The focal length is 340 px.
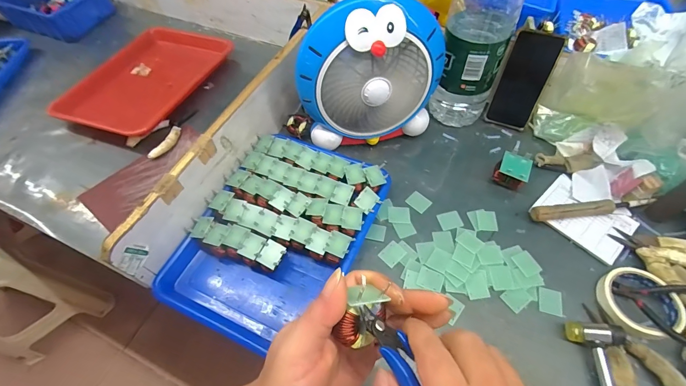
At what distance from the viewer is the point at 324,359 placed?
0.806 ft

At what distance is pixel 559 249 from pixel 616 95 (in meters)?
0.273

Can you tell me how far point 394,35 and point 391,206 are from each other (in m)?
0.259

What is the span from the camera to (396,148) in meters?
0.644

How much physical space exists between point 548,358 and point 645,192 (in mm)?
304

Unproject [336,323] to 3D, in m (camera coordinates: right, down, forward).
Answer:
(-0.005, 0.094, 0.244)

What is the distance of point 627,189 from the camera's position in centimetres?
53.0

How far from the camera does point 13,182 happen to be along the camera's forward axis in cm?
63.7

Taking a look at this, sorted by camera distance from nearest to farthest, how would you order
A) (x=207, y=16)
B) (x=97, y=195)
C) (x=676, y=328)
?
1. (x=676, y=328)
2. (x=97, y=195)
3. (x=207, y=16)

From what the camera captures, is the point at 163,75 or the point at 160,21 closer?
the point at 163,75

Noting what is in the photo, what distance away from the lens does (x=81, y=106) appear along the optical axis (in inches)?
28.54

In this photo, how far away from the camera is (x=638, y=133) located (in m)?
0.571

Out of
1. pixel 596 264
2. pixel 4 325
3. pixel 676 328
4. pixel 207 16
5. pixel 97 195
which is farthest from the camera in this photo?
pixel 4 325

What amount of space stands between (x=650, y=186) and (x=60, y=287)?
67.89 inches

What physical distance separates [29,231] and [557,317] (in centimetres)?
160.8

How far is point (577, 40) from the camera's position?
760 millimetres

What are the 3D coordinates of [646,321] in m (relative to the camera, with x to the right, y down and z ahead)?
(0.402, 0.170, 0.451)

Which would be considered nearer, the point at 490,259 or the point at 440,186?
the point at 490,259

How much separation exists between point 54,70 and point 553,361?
117.1cm

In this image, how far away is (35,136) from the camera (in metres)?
0.700

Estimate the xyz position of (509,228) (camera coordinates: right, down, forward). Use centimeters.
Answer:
(26.3, 5.7, 53.7)

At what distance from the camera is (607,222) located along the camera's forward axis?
0.527m
